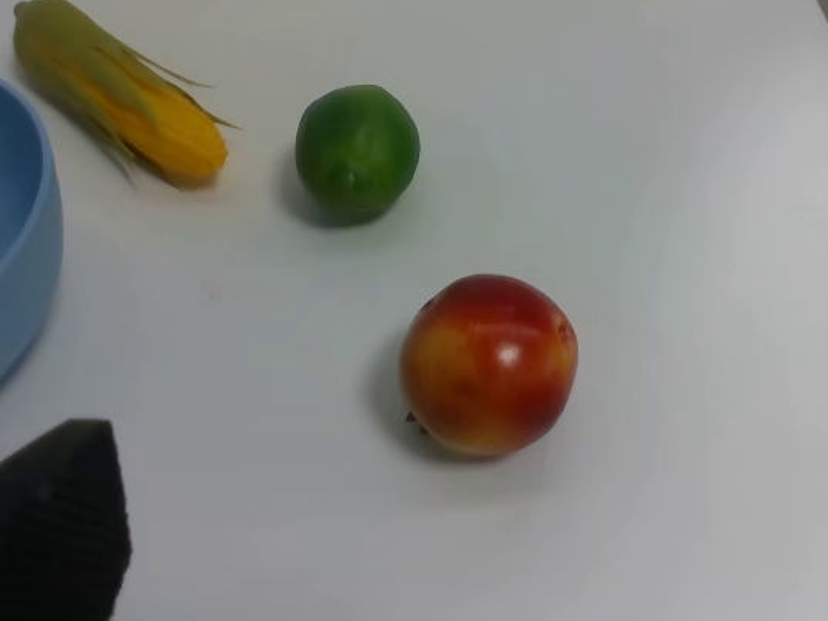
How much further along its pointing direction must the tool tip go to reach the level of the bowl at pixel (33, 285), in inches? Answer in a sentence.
Projected onto the approach axis, the distance from the fingertips to the bowl at pixel (33, 285) comes to 10.9 inches.
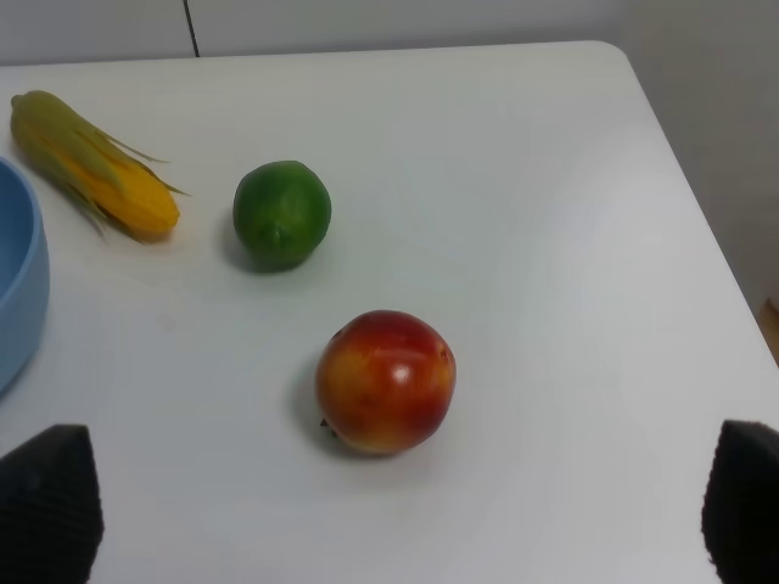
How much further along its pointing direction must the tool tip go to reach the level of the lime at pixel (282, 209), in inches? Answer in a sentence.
Projected onto the approach axis, the distance from the fingertips to the lime at pixel (282, 209) comes to 14.3 inches.
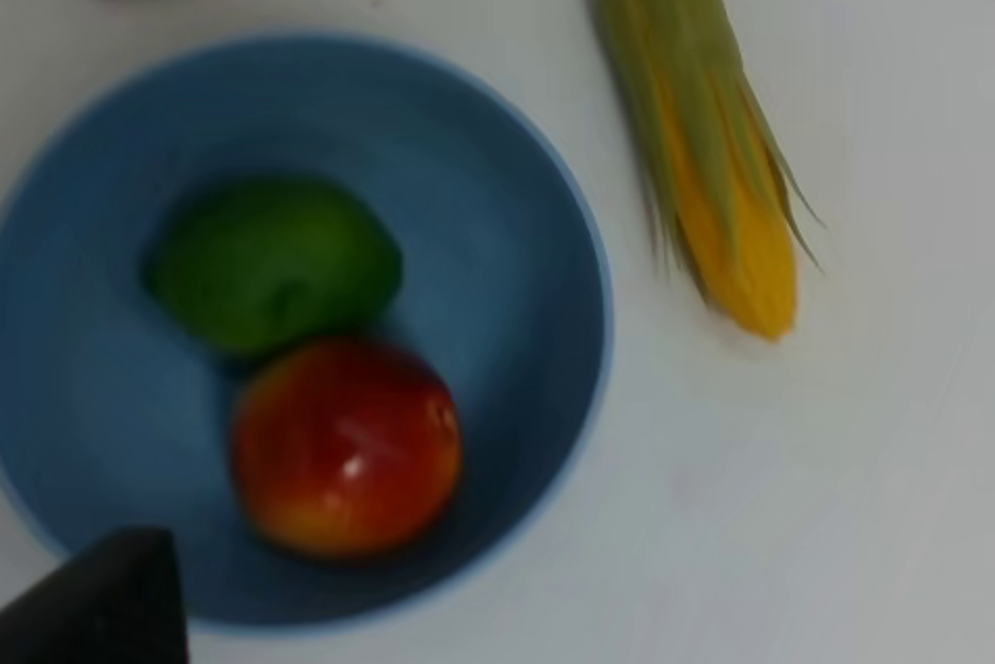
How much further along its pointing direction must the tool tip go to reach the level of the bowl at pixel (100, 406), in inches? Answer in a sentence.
Projected onto the approach axis, the distance from the fingertips to the bowl at pixel (100, 406) comes to 11.8 inches.
